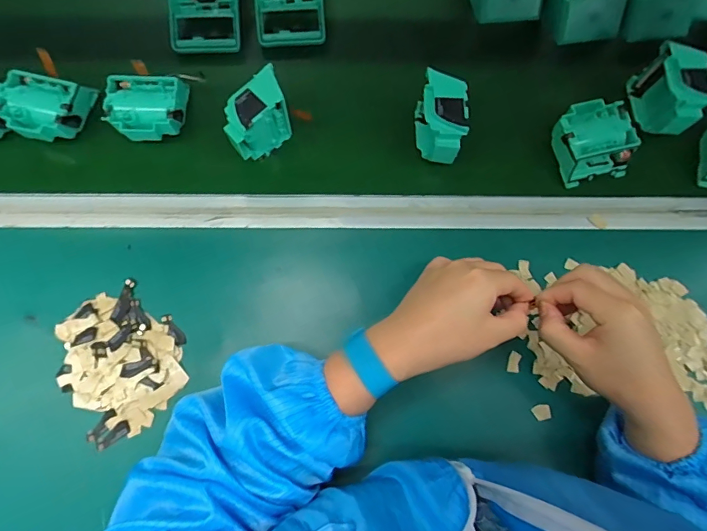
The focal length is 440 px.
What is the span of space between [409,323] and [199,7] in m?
0.455

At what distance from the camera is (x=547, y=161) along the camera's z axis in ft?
1.663

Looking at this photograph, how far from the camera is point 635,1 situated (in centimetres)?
47.4

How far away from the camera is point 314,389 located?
1.104 ft

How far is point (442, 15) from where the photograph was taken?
544 mm

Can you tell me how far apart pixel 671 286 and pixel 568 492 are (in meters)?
0.273

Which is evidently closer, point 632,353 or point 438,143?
point 632,353

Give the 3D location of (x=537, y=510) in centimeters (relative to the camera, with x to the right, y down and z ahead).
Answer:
(10.9, 14.4, 26.1)

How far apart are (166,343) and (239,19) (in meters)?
0.380

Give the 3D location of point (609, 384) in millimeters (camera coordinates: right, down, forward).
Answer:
(203, 94, 350)

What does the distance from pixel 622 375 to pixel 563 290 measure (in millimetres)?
77

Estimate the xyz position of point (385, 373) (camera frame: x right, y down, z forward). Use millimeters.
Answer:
(24, 81, 332)

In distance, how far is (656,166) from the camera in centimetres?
51.8

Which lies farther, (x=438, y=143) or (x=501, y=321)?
(x=438, y=143)

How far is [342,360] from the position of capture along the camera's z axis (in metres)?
0.345

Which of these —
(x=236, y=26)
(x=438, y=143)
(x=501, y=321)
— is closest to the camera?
(x=501, y=321)

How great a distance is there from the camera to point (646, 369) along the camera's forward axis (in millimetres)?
342

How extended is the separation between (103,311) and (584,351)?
447 mm

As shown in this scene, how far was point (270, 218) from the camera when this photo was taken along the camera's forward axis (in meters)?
0.483

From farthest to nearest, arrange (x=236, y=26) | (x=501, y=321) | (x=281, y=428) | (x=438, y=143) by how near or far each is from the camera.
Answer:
(x=236, y=26) → (x=438, y=143) → (x=501, y=321) → (x=281, y=428)

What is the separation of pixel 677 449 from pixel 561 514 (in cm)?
17.0

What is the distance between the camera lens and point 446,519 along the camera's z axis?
11.11 inches

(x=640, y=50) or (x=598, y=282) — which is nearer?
(x=598, y=282)
